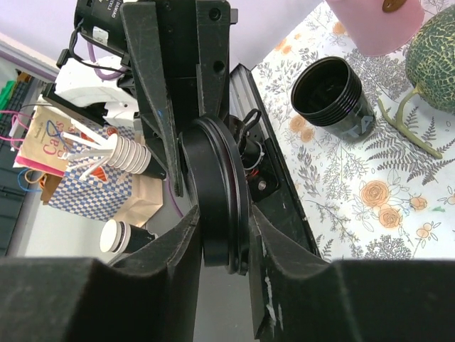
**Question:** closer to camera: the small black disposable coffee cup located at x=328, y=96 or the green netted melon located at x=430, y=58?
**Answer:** The green netted melon.

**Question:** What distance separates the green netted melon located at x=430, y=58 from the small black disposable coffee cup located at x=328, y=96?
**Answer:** 14.5cm.

